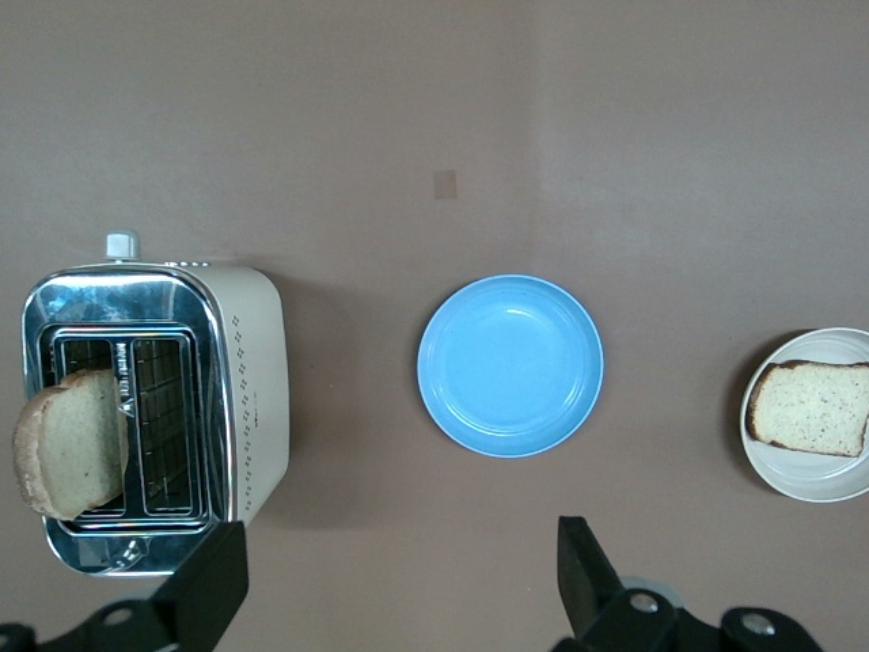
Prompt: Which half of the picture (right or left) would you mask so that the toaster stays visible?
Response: right

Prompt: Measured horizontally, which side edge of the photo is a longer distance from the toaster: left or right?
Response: right

